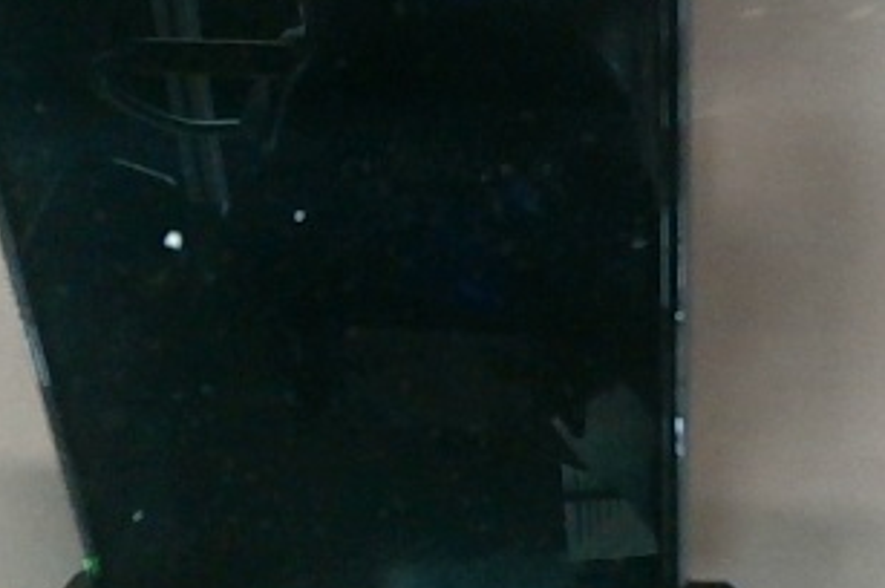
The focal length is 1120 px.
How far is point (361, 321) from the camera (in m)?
0.117
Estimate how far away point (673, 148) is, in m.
0.110
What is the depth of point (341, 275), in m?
0.115
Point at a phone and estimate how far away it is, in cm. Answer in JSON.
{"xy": [330, 165], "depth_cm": 11.0}
